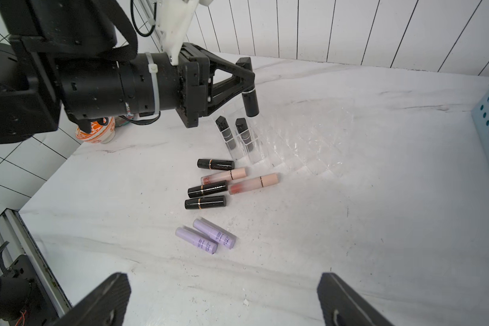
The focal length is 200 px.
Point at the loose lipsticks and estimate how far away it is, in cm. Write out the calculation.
Pixel: (207, 188)
Edge pixels: (187, 193), (228, 185)
Span in pixels = sqrt((228 - 187)^2 + (193 - 185)^2) = 42 px
Real span: about 8.2 cm
Depth = focal length * real span / span in pixels = 200 * 8.2 / 42 = 39.0 cm
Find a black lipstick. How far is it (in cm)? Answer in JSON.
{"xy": [251, 103], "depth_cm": 28.2}
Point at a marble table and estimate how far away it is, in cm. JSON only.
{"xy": [364, 238], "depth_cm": 28.9}
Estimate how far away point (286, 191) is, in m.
0.36
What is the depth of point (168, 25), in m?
0.19
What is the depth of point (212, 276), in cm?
32.6
